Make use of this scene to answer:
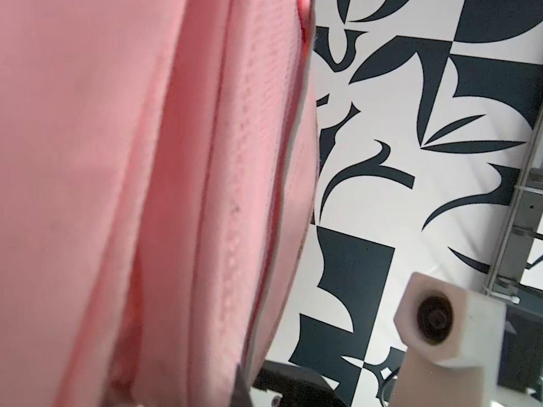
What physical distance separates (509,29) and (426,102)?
0.143m

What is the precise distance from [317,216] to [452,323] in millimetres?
526

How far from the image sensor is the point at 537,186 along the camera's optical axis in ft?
1.965

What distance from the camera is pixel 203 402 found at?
7.2 cm

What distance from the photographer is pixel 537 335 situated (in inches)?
6.26

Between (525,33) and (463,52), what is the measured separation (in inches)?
3.08

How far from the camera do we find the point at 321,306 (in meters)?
0.703

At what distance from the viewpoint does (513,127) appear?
0.623m

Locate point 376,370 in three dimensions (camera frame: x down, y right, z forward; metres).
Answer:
(0.281, 0.180, 0.702)

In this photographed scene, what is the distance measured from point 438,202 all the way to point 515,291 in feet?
0.509

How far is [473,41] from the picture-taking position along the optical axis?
614 millimetres

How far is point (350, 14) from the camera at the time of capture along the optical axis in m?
0.632

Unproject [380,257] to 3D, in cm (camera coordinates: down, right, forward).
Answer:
(8.6, 18.2, 67.5)

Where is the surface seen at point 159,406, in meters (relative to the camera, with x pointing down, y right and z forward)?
(0.041, -0.024, 0.074)

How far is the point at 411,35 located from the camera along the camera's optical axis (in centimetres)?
62.5

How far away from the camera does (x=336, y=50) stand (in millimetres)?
643

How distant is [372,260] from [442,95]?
0.280m
